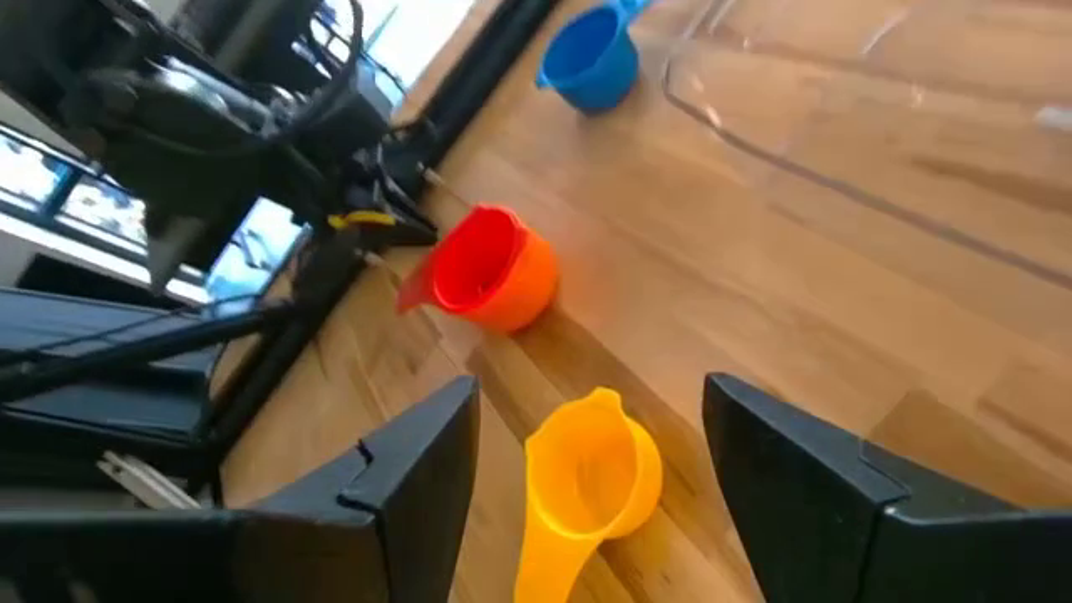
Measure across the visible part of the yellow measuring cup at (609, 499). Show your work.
Real size ≈ 7.0 cm
Edge pixels: (526, 492), (656, 503)
Size in pixels = √((656 − 526)² + (503 − 492)²) = 130 px
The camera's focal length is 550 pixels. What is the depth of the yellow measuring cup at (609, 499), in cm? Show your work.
Distance from the camera = focal length × real size / size in pixels = 550 × 7.0 / 130 = 29.6 cm
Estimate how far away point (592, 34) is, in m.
0.45
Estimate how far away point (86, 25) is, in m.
0.28
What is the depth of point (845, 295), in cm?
27.8
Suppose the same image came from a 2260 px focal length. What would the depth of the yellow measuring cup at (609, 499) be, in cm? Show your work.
Distance from the camera = focal length × real size / size in pixels = 2260 × 7.0 / 130 = 121.7 cm
